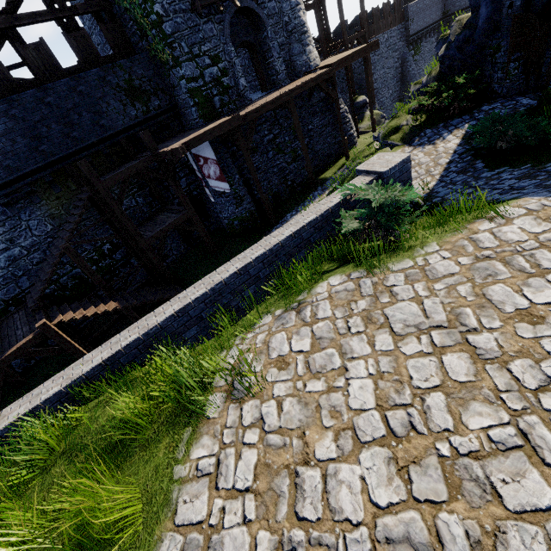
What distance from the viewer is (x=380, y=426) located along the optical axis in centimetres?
262

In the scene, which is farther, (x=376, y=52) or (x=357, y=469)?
(x=376, y=52)

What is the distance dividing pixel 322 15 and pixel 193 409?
1248 inches

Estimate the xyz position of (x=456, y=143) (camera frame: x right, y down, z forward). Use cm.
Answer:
(698, -509, 1062)

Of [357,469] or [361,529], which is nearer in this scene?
[361,529]

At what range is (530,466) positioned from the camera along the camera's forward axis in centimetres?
208

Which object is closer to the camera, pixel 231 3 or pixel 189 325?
pixel 189 325

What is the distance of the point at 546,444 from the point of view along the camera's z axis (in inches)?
84.9

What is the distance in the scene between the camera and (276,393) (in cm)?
325

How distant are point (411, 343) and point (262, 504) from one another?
7.23 feet

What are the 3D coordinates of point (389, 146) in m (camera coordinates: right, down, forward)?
(5.51, -6.22, 13.31)

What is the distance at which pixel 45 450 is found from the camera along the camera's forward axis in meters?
3.79

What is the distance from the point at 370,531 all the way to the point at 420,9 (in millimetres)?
43817

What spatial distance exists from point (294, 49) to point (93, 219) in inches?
635

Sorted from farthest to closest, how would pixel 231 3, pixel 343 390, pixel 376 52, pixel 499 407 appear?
1. pixel 376 52
2. pixel 231 3
3. pixel 343 390
4. pixel 499 407

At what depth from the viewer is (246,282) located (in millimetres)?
6023

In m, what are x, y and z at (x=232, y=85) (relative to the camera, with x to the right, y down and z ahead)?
(-2.45, -10.91, 15.83)

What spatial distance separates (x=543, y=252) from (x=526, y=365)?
1728mm

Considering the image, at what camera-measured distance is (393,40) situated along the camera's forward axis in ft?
95.2

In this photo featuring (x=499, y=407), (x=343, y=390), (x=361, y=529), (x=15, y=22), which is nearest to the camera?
(x=361, y=529)

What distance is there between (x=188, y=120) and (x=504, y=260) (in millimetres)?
17636

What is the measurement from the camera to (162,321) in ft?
17.5

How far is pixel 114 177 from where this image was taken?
12094 mm
